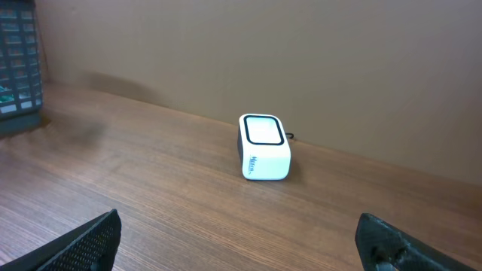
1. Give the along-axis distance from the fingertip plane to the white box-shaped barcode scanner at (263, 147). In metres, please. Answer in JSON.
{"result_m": 0.326}
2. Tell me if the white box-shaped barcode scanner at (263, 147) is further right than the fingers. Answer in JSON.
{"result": true}
